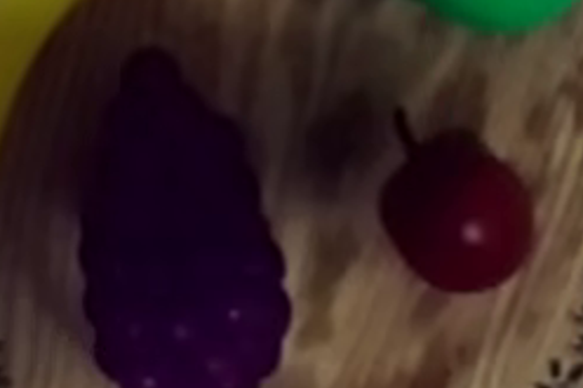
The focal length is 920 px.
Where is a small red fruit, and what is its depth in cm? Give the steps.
Location: (452, 201)
Edge pixels: (443, 290), (474, 135)
Apparent size = sqrt((474 - 443)^2 + (290 - 135)^2) = 158 px
Physical size: about 5.0 cm
Distance from the camera = focal length * physical size / apparent size = 920 * 5.0 / 158 = 29.1 cm
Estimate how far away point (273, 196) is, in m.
0.293
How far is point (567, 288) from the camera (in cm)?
32.2
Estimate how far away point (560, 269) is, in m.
0.321
